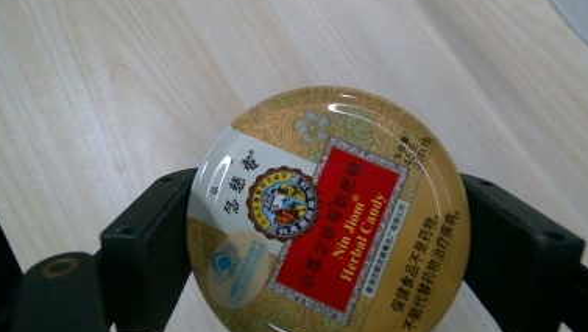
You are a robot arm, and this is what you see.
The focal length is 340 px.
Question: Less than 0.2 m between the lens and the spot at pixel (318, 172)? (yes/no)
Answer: yes

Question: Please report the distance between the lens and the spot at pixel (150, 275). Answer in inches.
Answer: 2.6 in

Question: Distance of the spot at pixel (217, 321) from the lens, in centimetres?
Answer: 12.4 cm

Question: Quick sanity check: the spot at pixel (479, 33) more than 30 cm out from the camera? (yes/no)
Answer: no

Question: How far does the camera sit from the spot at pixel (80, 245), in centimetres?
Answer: 12.8 cm

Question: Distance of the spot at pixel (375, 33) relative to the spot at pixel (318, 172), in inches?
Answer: 3.7 in

